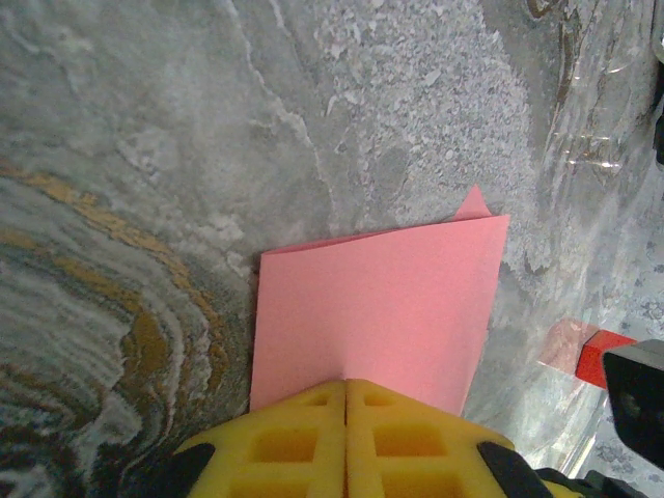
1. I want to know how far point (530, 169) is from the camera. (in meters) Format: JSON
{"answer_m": 0.144}
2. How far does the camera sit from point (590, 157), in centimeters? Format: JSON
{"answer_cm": 19.6}
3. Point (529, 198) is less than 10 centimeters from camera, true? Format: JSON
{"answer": false}
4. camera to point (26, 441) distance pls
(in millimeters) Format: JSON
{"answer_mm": 49}
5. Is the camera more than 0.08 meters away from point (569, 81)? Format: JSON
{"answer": true}
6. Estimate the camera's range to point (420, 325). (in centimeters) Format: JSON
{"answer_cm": 11.1}
